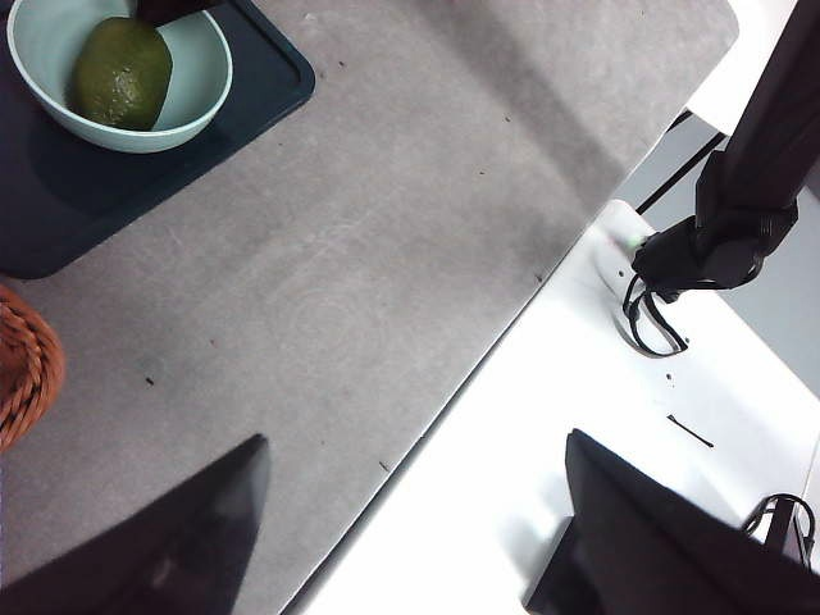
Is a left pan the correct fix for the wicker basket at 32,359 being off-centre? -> yes
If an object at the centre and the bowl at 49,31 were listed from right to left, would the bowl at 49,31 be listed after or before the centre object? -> after
